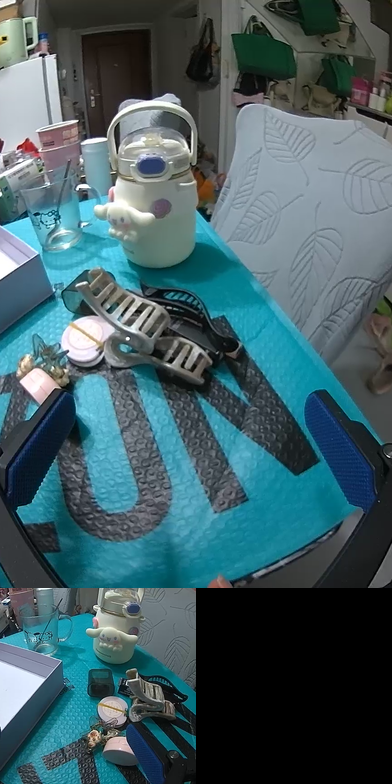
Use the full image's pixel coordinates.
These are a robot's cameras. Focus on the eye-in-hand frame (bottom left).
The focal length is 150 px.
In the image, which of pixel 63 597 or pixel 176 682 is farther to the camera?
pixel 63 597

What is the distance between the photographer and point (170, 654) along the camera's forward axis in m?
0.43

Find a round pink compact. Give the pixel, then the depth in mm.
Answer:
(112, 710), 244 mm

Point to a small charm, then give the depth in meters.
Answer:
(97, 734), 0.191 meters

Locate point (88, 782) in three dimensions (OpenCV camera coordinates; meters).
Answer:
(-0.005, 0.128, 0.175)

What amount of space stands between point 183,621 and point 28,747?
1.654 ft

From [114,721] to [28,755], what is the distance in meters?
0.14

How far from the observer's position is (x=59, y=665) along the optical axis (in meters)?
0.24

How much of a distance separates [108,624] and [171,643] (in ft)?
0.88

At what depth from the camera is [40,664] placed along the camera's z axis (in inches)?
10.53

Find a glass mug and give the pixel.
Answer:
[42, 633]

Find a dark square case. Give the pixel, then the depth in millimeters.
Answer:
[99,681], 251 millimeters

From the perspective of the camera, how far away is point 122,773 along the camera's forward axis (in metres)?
0.19

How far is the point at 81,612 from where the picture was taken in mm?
1956

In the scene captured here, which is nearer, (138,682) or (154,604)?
(138,682)

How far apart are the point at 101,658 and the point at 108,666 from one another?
2.3 centimetres

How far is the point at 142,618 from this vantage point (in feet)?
0.89

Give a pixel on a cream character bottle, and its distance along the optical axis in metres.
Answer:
[117,630], 0.262 metres

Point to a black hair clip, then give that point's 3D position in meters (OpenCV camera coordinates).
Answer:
[169,685], at (0.130, 0.000, 0.255)

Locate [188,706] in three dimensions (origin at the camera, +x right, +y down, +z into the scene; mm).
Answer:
(193, 45, 278)

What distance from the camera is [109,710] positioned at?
0.799 feet

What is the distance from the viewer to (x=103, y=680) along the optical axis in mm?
254

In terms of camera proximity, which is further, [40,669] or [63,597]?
[63,597]
